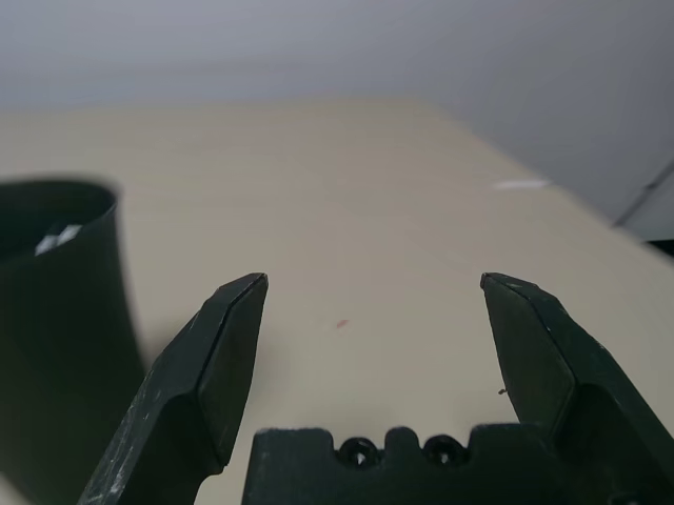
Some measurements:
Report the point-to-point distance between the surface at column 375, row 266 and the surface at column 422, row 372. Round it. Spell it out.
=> Eleven centimetres.
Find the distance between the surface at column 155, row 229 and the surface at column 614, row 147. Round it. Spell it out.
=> One hundred seventy-eight centimetres.
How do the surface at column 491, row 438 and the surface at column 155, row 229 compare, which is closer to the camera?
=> The surface at column 491, row 438.
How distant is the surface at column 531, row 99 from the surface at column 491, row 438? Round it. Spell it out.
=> One hundred fifty-nine centimetres.
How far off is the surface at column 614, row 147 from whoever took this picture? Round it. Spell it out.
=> One hundred fifty-nine centimetres.
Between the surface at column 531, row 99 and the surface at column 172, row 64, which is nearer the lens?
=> The surface at column 172, row 64.
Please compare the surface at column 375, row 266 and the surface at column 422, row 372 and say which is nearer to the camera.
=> The surface at column 422, row 372.
